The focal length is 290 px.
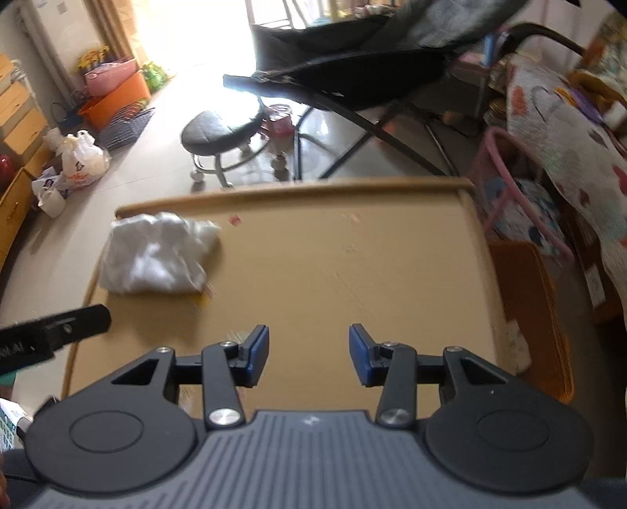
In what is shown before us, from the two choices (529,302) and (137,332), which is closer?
(137,332)

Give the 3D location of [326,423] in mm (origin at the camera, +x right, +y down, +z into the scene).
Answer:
(3, 31, 50)

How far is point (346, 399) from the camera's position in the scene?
0.215m

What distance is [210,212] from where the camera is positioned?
13.44 inches

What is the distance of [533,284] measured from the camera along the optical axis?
535 mm

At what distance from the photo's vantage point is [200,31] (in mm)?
1811

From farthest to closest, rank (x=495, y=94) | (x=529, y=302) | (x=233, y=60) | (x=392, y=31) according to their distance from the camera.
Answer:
(x=233, y=60) → (x=495, y=94) → (x=392, y=31) → (x=529, y=302)

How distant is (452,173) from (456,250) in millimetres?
787

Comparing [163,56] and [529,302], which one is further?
[163,56]

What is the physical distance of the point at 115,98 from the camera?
1386 millimetres

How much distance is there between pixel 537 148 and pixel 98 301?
3.535 feet

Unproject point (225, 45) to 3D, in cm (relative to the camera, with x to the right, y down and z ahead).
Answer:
(-75.4, -191.8, 196.2)

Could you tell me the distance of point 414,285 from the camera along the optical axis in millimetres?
257

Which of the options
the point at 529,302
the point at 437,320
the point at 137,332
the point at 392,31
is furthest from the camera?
the point at 392,31

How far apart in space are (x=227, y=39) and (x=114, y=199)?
1.822m

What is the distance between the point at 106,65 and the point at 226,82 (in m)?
1.698

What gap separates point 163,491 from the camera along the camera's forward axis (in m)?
0.030

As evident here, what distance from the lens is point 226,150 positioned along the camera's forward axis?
0.821 metres

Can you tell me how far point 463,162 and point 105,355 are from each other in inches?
45.42

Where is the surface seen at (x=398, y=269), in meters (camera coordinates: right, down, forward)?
(0.083, 0.006, 0.267)

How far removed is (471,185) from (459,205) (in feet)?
0.107

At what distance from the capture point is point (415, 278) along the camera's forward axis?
0.260 metres

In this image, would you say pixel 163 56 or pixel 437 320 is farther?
pixel 163 56
